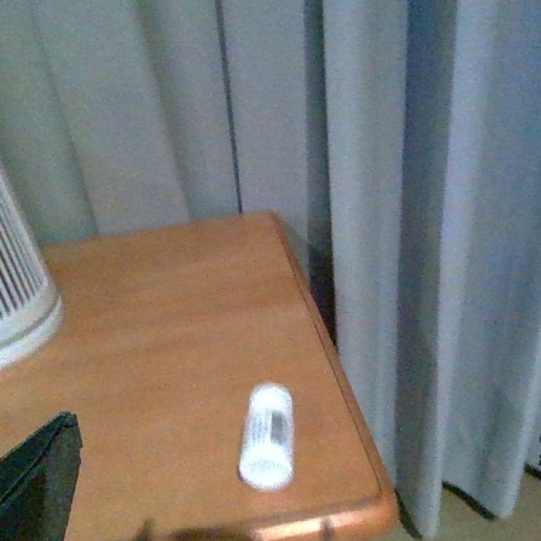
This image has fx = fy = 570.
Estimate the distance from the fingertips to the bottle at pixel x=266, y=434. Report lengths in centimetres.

22.9 centimetres.

